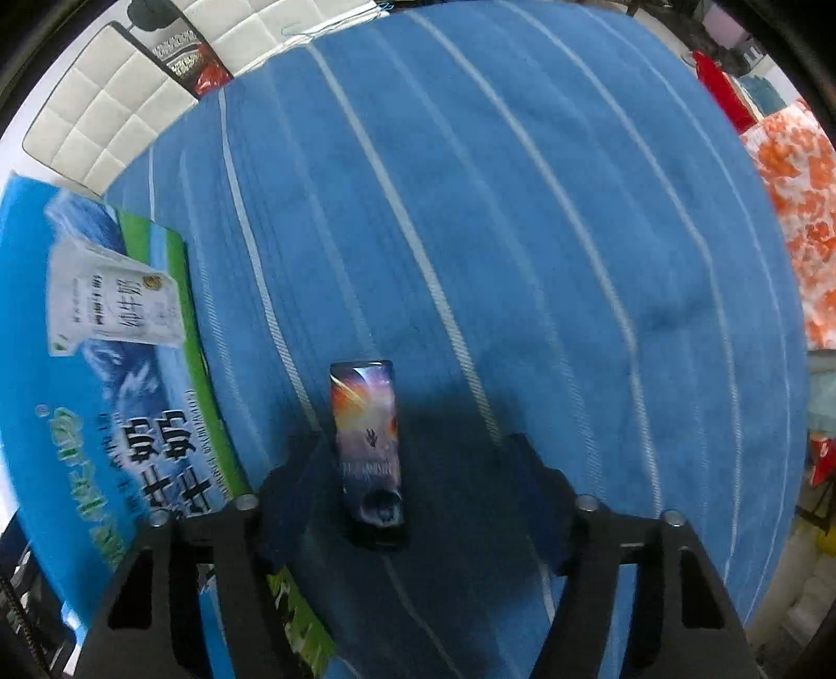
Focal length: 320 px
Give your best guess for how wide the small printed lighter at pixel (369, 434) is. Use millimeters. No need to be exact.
21 mm.
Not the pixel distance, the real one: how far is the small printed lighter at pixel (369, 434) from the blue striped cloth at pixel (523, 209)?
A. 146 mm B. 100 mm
B. 100 mm
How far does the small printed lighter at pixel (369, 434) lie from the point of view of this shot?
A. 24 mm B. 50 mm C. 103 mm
C. 103 mm
